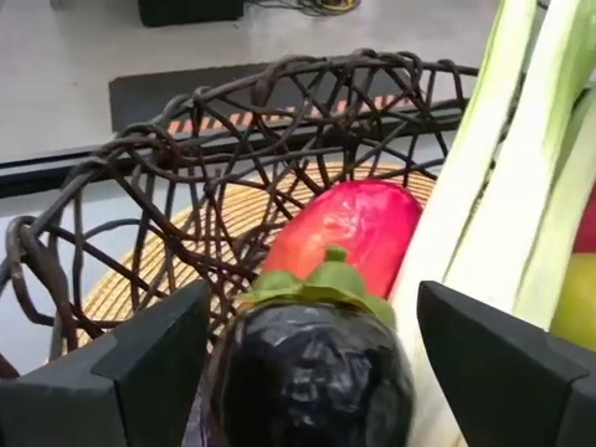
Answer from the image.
Input: Which lies at the greater depth: the glossy purple eggplant near (307,380) or point (283,246)?
Output: point (283,246)
Input: Checking: how far is point (26,328) from my camera right now in cm? Leave out the unit.
Output: 19.7
Input: How far does the camera sit from point (391,37) in cm? Leave out the unit.
Output: 234.5
Input: Is point (335,345) nearer the camera than point (509,378), or is it the reverse?
Output: point (509,378)
